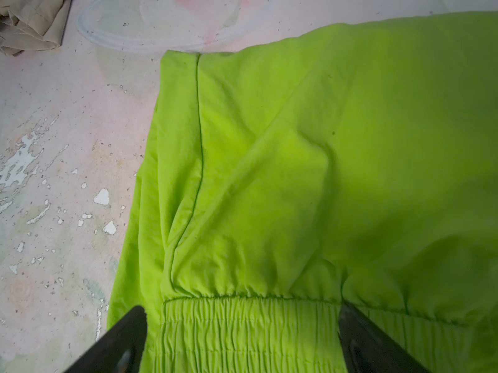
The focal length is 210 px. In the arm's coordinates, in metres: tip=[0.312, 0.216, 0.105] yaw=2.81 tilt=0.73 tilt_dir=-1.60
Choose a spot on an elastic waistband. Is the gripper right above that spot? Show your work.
Elastic waistband: pixel (245, 326)
Where the gripper would land: (256, 288)
Error right in the picture ≈ -0.007 m
Error up in the picture ≈ -0.022 m
Picture right, in the arm's axes = (cos(yaw), sin(yaw)) = (cos(2.81), sin(2.81)) = (-0.946, 0.326)
Picture up, in the arm's axes = (-sin(yaw), cos(yaw)) = (-0.326, -0.946)
Move = error right × picture right + error up × picture up = -0.007 × (-0.946, 0.326) + (-0.022) × (-0.326, -0.946) = (0.014, 0.019) m
New position = tip + move = (0.312, 0.216) + (0.014, 0.019) = (0.326, 0.235) m
Distance to move = √(0.014² + 0.019²) = 0.024 m
Lined up (within 0.02 m)? 0.024 ≥ 0.02, so no
